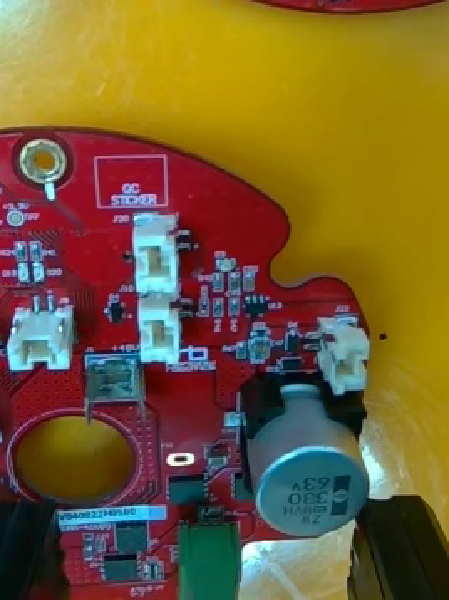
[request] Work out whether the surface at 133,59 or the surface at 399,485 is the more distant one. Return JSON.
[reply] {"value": "surface at 399,485"}
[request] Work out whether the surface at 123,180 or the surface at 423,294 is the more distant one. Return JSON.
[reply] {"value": "surface at 423,294"}
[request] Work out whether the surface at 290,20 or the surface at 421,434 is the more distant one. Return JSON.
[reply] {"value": "surface at 421,434"}
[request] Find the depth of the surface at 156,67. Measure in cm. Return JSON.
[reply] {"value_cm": 9.6}
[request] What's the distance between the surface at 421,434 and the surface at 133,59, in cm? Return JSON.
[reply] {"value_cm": 8.2}
